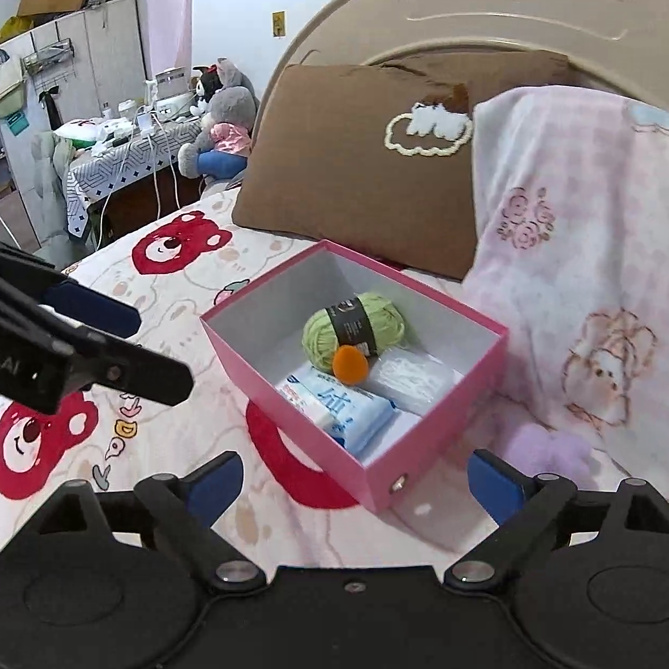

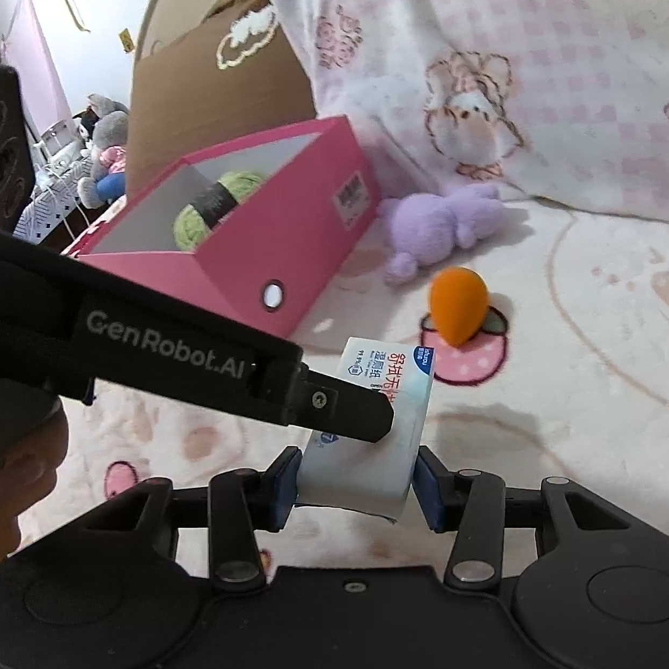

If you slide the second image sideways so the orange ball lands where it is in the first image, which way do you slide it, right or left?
left
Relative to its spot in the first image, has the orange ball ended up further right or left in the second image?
right
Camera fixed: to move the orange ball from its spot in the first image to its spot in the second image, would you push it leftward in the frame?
no
